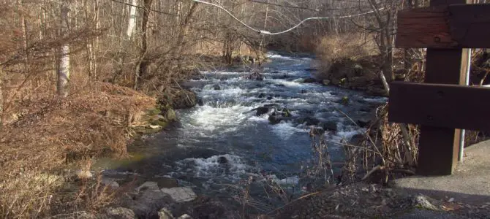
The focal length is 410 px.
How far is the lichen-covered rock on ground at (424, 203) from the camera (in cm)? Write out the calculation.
Endpoints: (412, 200), (437, 207)
True size ≈ 15.9 cm
Apparent size = √((437 − 412)² + (207 − 200)²) = 26 px
Distance = focal length × true size ÷ apparent size = 410 × 15.9 ÷ 26 = 250.7 cm
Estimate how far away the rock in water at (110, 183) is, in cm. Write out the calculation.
Endpoints: (101, 179), (119, 186)
True size ≈ 34.1 cm
Apparent size = √((119 − 101)² + (186 − 179)²) = 19 px
Distance = focal length × true size ÷ apparent size = 410 × 34.1 ÷ 19 = 735.8 cm
